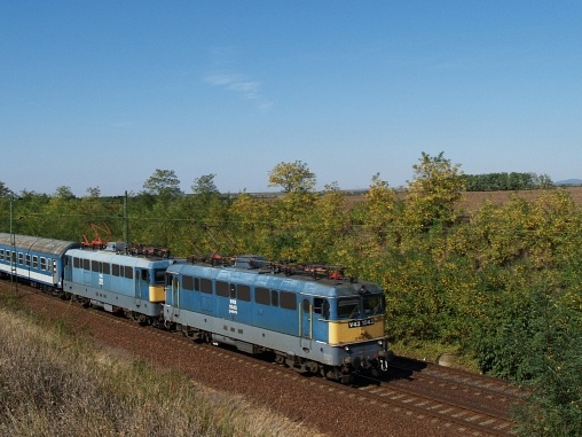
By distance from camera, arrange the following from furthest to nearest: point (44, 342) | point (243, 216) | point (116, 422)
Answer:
point (243, 216)
point (44, 342)
point (116, 422)

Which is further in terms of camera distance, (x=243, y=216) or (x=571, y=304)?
(x=243, y=216)

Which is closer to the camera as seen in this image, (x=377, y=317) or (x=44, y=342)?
(x=44, y=342)

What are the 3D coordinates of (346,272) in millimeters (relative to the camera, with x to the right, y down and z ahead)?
(2340, 2266, 25805)

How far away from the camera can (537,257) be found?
2728cm

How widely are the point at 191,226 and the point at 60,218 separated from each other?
20.5 m

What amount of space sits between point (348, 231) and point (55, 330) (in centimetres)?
1978

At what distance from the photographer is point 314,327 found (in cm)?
1768

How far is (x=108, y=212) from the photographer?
57881 millimetres

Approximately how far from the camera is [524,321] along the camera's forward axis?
63.2ft

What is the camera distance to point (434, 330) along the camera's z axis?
2194 centimetres

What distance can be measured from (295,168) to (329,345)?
27.3 metres

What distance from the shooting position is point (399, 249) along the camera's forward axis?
3028 centimetres

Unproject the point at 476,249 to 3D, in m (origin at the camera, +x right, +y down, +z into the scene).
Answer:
(8.59, 1.43, 28.43)

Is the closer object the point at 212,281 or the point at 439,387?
the point at 439,387

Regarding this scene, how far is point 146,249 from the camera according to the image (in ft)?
89.4

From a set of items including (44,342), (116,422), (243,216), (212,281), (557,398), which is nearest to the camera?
(116,422)

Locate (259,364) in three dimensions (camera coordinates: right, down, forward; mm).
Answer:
(-1038, 4786, 20238)

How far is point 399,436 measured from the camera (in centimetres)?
1369

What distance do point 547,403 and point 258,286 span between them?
1163cm

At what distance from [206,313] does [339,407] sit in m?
7.77

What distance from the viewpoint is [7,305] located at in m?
23.2

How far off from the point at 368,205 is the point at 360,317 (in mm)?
16586
